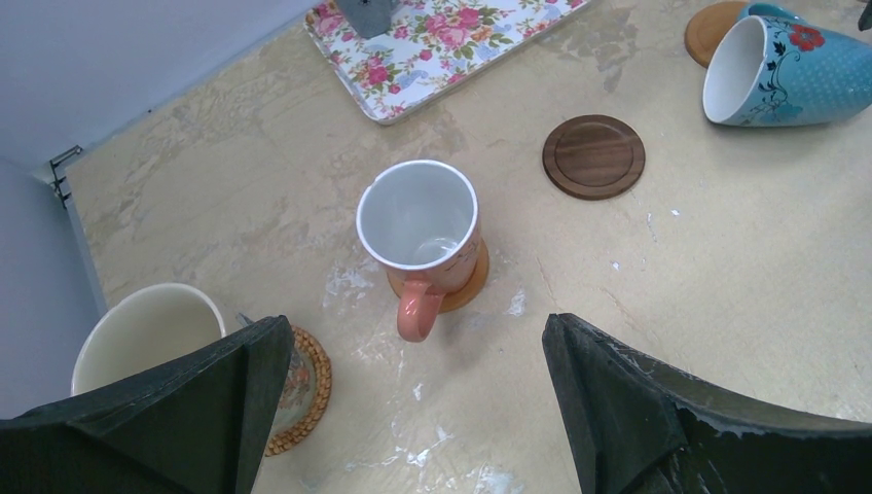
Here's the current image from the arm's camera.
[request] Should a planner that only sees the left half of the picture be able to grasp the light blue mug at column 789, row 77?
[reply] no
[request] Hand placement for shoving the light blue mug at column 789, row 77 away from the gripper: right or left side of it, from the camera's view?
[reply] left
